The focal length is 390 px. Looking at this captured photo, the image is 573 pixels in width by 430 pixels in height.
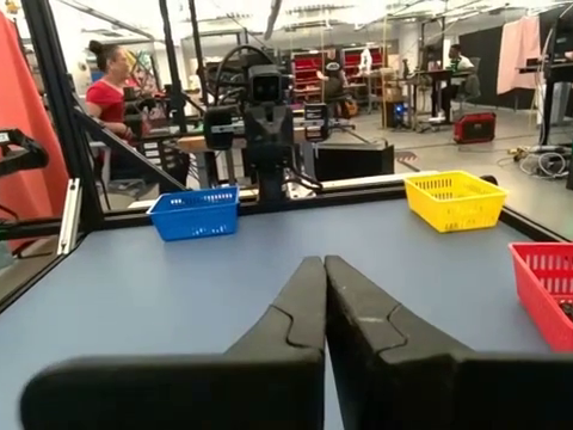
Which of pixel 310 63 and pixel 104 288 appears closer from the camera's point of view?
pixel 104 288

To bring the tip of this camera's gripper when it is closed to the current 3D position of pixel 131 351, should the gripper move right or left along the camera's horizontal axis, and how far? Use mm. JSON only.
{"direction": "left", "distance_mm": 164}

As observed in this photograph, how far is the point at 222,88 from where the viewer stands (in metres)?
0.623

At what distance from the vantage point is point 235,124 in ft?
1.923

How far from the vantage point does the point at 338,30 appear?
3.900 meters

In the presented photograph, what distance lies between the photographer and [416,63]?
4.136 m

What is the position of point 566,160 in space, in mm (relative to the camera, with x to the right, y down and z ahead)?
(2334, -453, 3193)

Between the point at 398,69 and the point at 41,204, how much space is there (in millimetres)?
3905

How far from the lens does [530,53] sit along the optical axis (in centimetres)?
337.7

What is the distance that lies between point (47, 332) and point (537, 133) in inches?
179.15

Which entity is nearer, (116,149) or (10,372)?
(10,372)

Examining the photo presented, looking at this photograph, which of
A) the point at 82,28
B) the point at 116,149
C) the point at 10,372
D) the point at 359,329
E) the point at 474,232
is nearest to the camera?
the point at 359,329

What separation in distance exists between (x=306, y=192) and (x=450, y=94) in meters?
3.925

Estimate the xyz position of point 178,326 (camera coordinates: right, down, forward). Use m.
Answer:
(-0.115, 0.118, 0.411)

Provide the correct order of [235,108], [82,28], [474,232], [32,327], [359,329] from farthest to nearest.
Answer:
[82,28]
[235,108]
[474,232]
[32,327]
[359,329]

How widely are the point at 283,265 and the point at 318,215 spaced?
0.208 metres

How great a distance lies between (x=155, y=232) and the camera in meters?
0.733

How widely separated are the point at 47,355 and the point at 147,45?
3.606 meters

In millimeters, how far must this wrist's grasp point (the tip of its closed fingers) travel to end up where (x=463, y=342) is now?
287

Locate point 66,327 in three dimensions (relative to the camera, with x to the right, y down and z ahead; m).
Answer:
(-0.249, 0.127, 0.435)

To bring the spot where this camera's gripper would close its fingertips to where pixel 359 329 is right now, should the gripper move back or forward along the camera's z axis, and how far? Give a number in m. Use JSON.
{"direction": "back", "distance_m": 0.040}

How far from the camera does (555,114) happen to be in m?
3.603

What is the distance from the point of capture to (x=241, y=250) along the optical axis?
0.596 m

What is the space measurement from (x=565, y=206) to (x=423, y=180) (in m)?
2.462

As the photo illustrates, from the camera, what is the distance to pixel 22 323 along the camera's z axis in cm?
45.8

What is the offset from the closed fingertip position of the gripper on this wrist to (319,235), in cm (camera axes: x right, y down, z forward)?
(4.1, 1.4, 50.5)

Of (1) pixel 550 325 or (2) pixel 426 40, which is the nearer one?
(1) pixel 550 325
